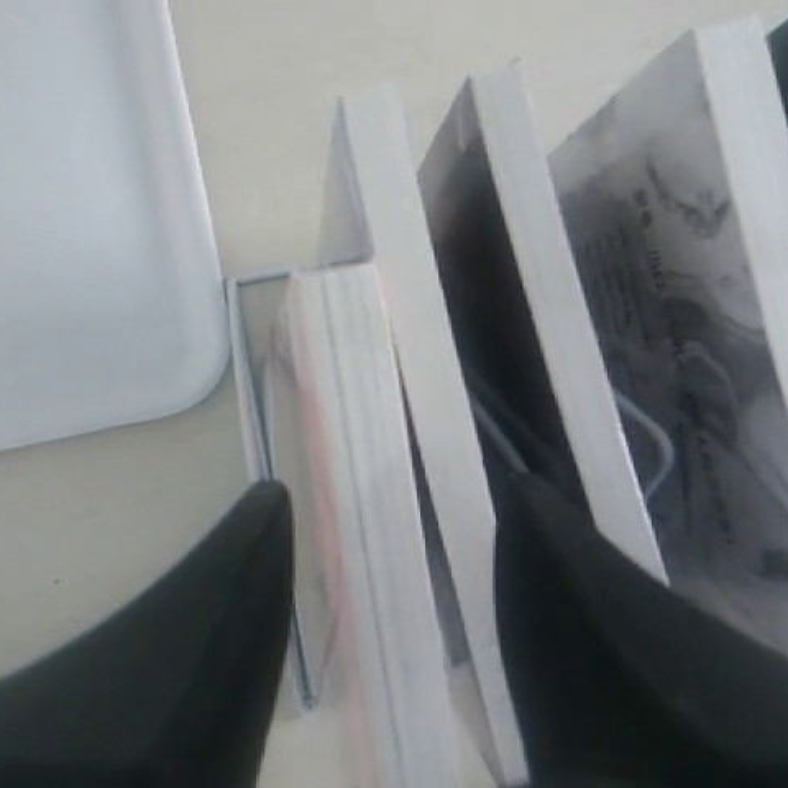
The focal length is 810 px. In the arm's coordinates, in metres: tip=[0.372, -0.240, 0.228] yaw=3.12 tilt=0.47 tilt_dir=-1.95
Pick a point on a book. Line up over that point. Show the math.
Book: pixel (678, 181)
Spot straight below the gripper: (381, 547)
Gap right in the image ≈ 0.075 m
Gap up in the image ≈ 0.080 m
Image right, in the arm's axes = (cos(yaw), sin(yaw)) = (cos(3.12), sin(3.12)) = (-1.000, 0.022)
Image up, in the arm's axes = (-sin(yaw), cos(yaw)) = (-0.022, -1.000)
Move = gap right × image right + gap up × image up = 0.075 × (-1.000, 0.022) + 0.080 × (-0.022, -1.000) = (-0.077, -0.078) m
Target = tip + move = (0.372, -0.240) + (-0.077, -0.078) = (0.295, -0.318) m
Distance to move = √((-0.077)² + (-0.078)²) = 0.110 m
Lined up before moving (within 0.02 m)? 0.110 ≥ 0.02, so no
